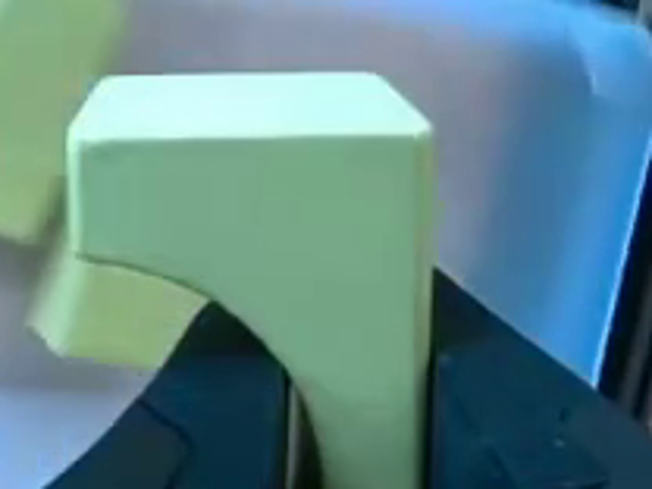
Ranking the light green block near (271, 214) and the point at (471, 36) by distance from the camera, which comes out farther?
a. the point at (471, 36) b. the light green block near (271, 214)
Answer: a
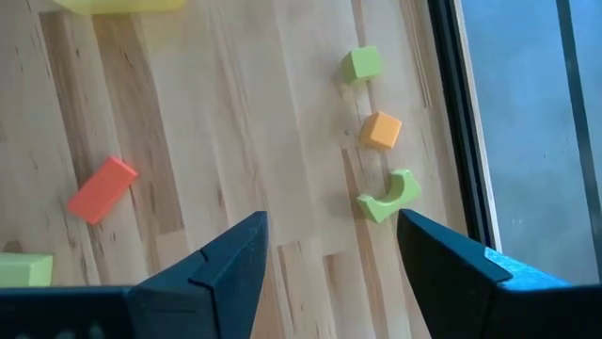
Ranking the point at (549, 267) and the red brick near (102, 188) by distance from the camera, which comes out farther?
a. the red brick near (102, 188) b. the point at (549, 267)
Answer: b
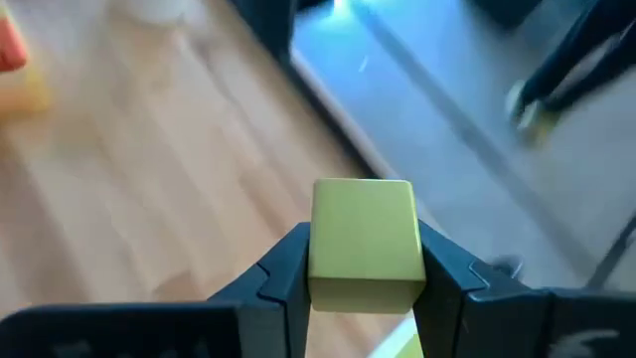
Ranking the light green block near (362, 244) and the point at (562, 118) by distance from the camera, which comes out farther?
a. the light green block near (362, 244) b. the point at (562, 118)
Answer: b
